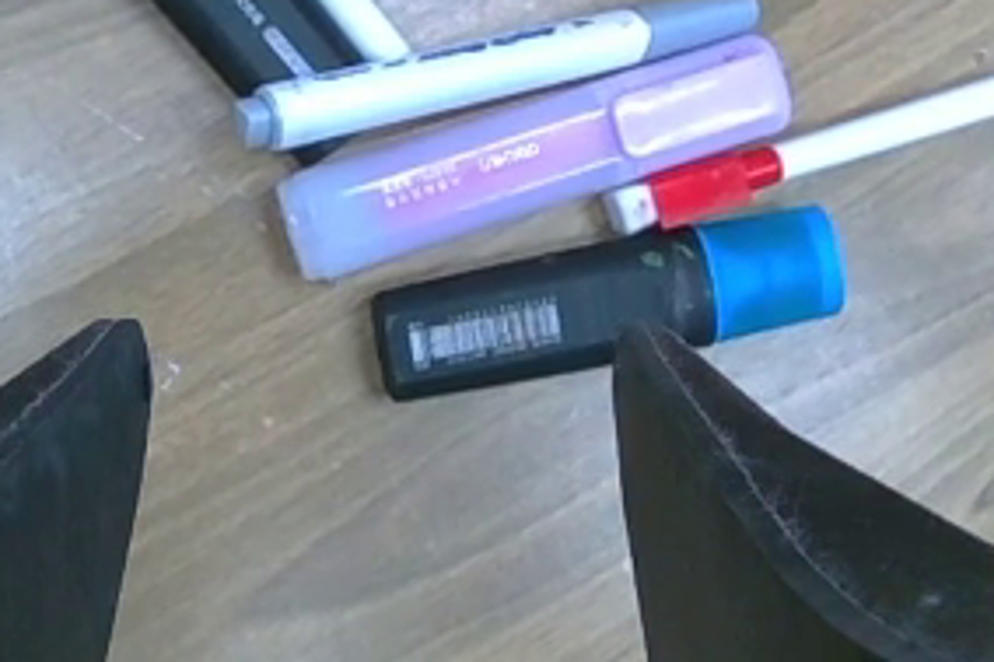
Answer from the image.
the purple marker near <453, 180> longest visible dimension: 11.6 cm
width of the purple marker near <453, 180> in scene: 2.4 cm
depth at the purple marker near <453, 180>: 29.2 cm
